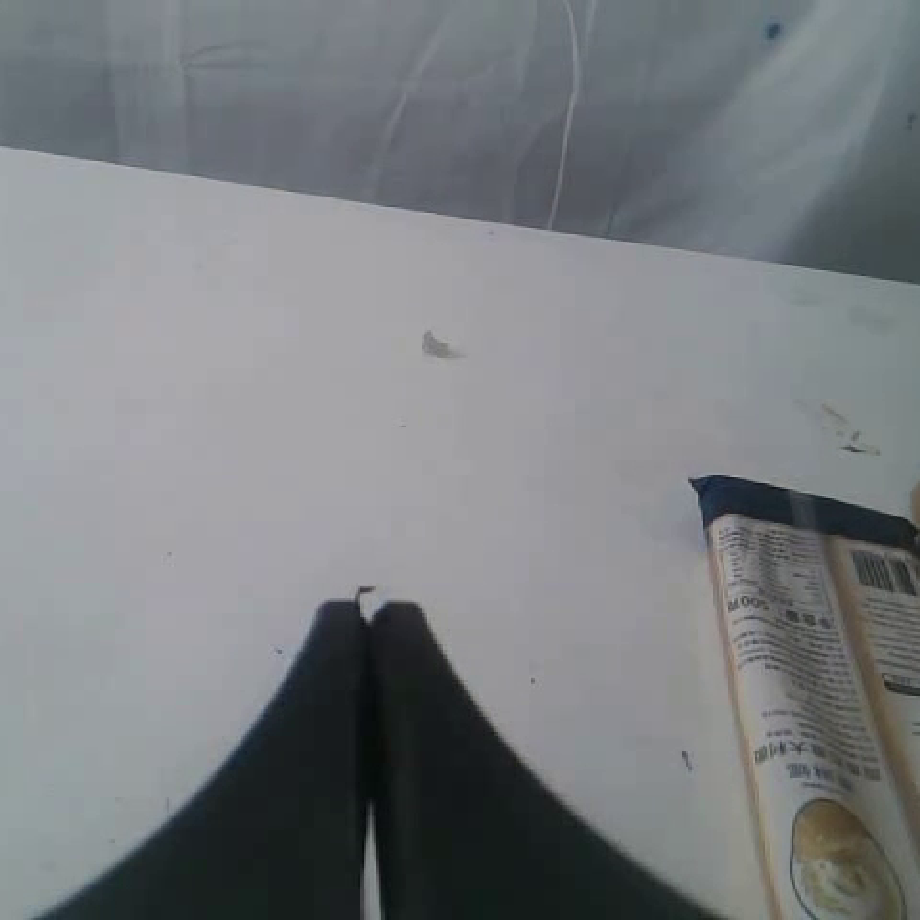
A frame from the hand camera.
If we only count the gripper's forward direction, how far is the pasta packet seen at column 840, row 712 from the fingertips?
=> 164mm
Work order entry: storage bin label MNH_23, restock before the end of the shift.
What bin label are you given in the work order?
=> The bin label is MNH_23.
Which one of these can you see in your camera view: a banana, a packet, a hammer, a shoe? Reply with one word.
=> Packet
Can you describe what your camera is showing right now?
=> My dark gripper fingers are over a white, slightly marked surface with a printed food packet lying at the right and greyish, translucent-looking sheeting behind.
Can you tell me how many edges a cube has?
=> Twelve edges
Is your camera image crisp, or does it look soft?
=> The image looks somewhat soft, with the dark gripper fingers in the foreground blurred.
